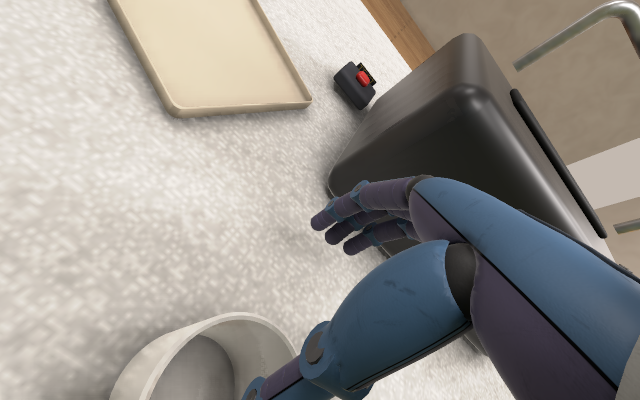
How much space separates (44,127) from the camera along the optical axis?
21.1 centimetres

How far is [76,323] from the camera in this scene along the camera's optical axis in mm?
181

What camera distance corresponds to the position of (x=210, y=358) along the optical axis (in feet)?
0.712

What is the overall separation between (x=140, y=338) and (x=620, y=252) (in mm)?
5161

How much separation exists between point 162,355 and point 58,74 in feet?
0.810

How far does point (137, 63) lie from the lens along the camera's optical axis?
0.927ft

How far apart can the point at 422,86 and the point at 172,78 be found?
291 millimetres

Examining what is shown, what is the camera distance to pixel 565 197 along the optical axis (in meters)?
0.325

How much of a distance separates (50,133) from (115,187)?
0.189ft

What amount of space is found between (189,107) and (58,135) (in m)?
0.104

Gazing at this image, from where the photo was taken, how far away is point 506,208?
0.088 metres

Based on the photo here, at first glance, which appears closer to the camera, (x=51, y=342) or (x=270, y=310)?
(x=51, y=342)

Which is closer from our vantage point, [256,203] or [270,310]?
[270,310]

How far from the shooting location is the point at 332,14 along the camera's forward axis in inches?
26.35

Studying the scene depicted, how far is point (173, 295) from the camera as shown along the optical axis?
223 mm

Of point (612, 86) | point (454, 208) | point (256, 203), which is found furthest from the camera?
point (612, 86)

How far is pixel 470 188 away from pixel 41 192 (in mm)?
266

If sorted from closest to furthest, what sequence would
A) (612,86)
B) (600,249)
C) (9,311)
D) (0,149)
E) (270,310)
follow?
(9,311) < (0,149) < (270,310) < (600,249) < (612,86)

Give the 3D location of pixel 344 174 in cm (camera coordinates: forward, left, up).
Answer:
(35.7, -3.1, 3.2)

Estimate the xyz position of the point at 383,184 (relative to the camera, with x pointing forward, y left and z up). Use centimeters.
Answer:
(15.8, -3.6, 0.9)

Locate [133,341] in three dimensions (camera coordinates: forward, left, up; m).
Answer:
(0.196, 0.130, -0.099)

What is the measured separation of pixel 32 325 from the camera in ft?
0.553
